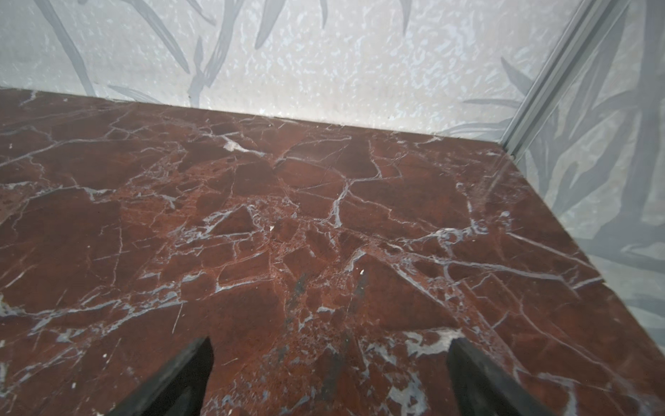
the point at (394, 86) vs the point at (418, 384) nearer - the point at (418, 384)
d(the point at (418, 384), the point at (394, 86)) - 41cm
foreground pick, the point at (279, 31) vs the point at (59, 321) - the point at (59, 321)
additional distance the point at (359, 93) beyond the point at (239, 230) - 19cm
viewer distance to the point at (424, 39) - 38cm
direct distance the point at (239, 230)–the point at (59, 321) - 14cm
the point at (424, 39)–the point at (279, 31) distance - 23cm
